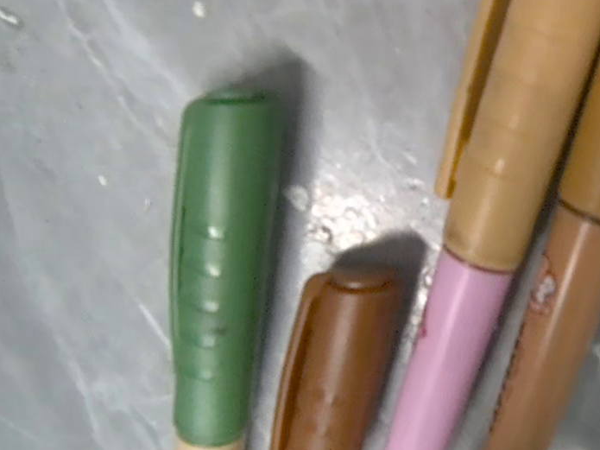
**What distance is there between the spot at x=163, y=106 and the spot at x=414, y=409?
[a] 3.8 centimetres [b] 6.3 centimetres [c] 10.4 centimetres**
b

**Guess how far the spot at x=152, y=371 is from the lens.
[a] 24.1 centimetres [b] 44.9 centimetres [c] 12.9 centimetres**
c

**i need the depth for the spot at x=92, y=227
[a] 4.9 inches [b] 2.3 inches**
a

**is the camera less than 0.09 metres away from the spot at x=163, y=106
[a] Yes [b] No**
b

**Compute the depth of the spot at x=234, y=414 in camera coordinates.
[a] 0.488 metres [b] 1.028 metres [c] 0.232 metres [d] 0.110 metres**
d

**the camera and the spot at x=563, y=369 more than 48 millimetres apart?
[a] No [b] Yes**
b

